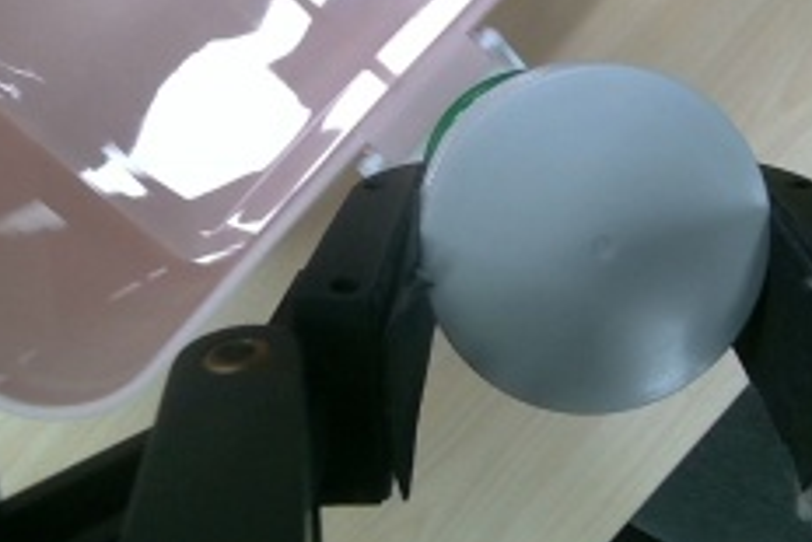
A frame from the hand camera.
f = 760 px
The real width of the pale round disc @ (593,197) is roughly 4.0 centimeters.
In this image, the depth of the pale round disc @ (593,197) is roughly 8.6 centimeters.
